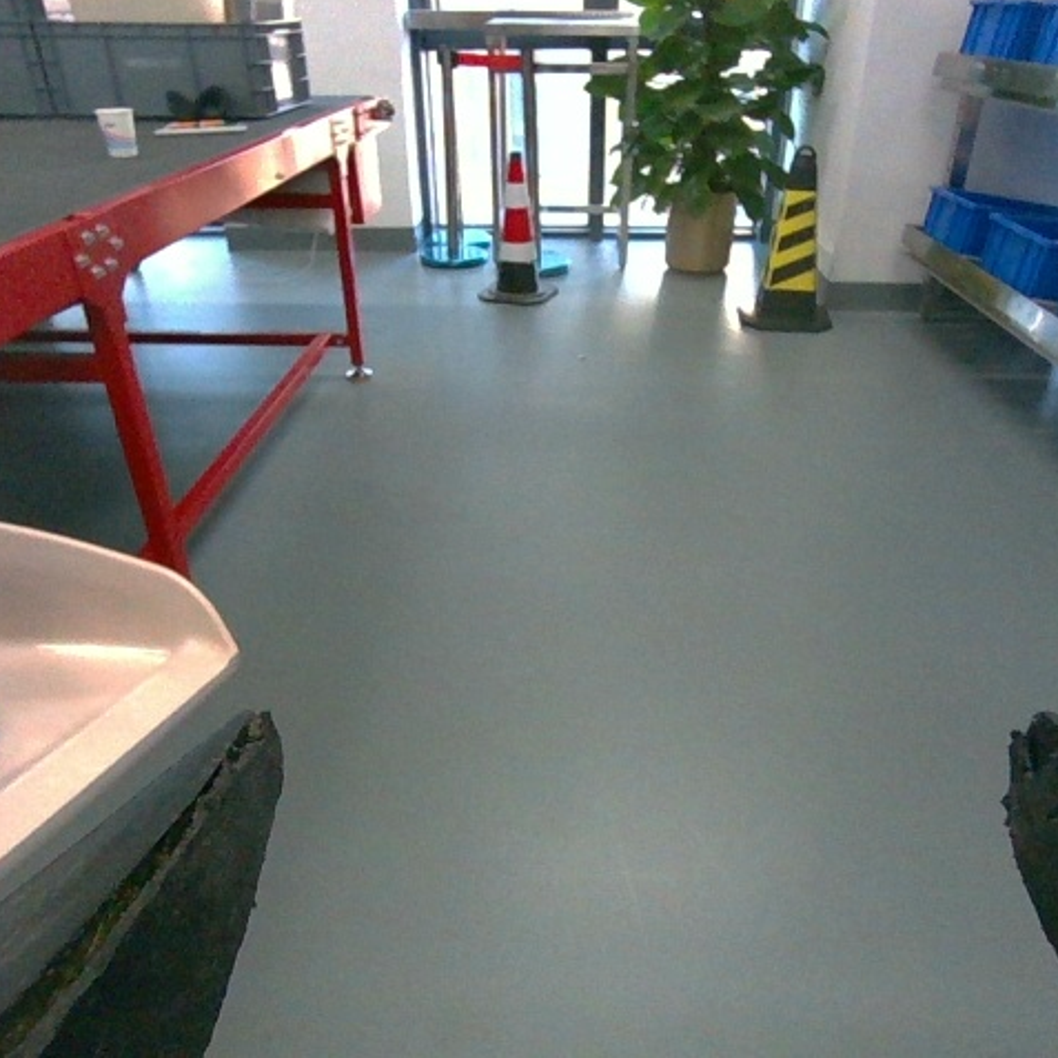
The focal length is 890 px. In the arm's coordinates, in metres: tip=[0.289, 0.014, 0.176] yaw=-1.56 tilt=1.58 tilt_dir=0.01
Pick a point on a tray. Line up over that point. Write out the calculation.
Tray: at (76, 659)
Going straight down, the gripper lands: below the picture
Gap right in the picture: about -0.177 m
Gap up in the picture: about 0.164 m
Picture right, in the arm's axes = (cos(yaw), sin(yaw)) = (cos(-1.56), sin(-1.56)) = (0.011, -1.000)
Picture up, in the arm's axes = (-sin(yaw), cos(yaw)) = (1.000, 0.011)
Move = gap right * picture right + gap up * picture up = -0.177 * (0.011, -1.000) + 0.164 * (1.000, 0.011) = (0.162, 0.179) m
Goal = tip + move = (0.289, 0.014) + (0.162, 0.179) = (0.451, 0.193) m
Length of the move = sqrt(0.162^2 + 0.179^2) = 0.241 m
Lined up before moving (within 0.02 m)? 0.241 >= 0.02, so no
